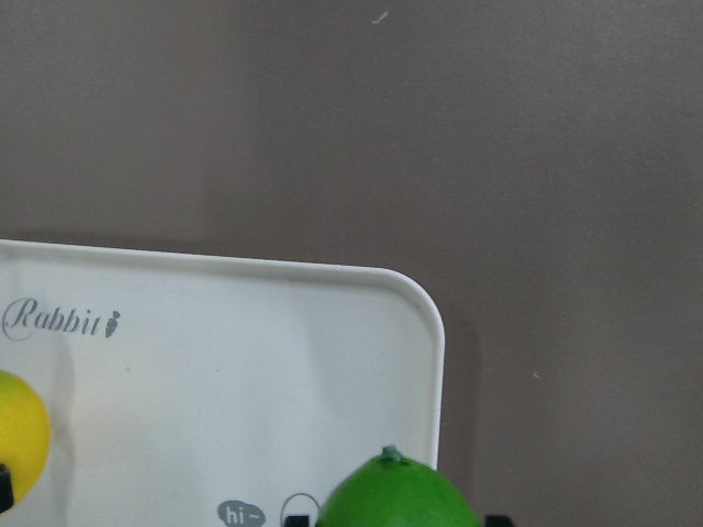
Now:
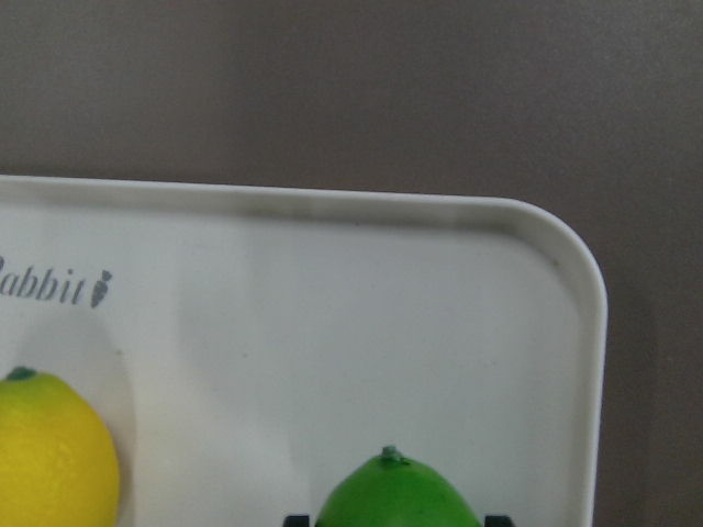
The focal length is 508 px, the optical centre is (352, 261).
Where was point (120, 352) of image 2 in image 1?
[128, 369]
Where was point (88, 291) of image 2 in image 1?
[103, 325]
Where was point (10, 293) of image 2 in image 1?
[43, 327]
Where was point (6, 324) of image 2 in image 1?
[41, 350]
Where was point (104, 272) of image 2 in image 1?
[114, 312]
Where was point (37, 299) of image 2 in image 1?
[64, 331]
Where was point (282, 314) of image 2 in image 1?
[242, 341]
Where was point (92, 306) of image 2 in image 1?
[106, 337]
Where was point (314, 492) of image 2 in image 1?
[267, 461]
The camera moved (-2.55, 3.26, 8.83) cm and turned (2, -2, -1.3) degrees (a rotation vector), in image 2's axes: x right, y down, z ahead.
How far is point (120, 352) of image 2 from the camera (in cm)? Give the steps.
Match in image 1: (128, 369)
Lens distortion: small
Without the rotation = (128, 369) rotated by (-2, 2, 1.3) degrees = (145, 381)
Shift in y = 381 - 352 = 29 px
Pixels from centre = 381 - 261 = 120 px
Depth = (focal length * move down - pixels from centre * move ahead) / shift = (508 * 3.26 - 120 * 8.83) / 29 = (1656.08 - 1059.6) / 29 = 596.48 / 29 = 20.6 cm
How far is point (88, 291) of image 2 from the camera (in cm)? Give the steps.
Match in image 1: (103, 325)
Lens distortion: small
Without the rotation = (103, 325) rotated by (-2, 2, 1.3) degrees = (122, 336)
Shift in y = 336 - 291 = 45 px
Pixels from centre = 336 - 261 = 75 px
Depth = (focal length * move down - pixels from centre * move ahead) / shift = (508 * 3.26 - 75 * 8.83) / 45 = (1656.08 - 662.25) / 45 = 993.83 / 45 = 22.1 cm
